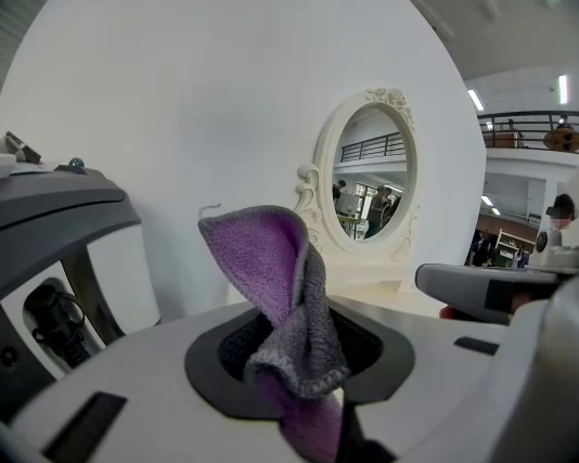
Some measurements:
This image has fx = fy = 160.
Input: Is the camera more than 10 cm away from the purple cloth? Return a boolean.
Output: false
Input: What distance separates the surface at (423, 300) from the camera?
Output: approx. 60.3 cm
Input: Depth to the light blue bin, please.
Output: no light blue bin in this image
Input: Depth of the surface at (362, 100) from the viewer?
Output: approx. 45.3 cm
